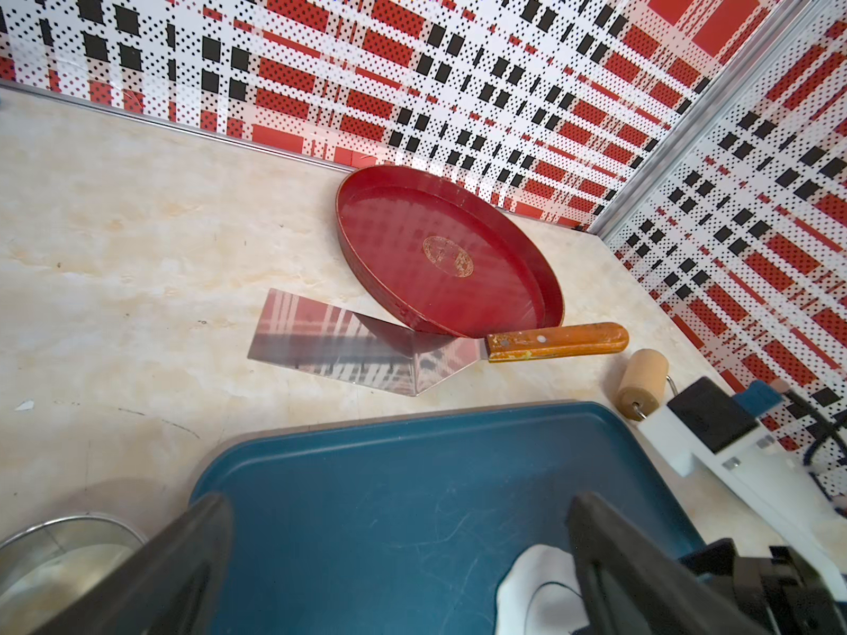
The wooden roller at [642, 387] never gets reached by a sideways scan starting at the image centre if the scan goes which way, right or left?
a: right b: left
-> b: left
Compared with the left side of the image, does the right side show more or less of the wooden roller?
a: more b: less
-> a: more
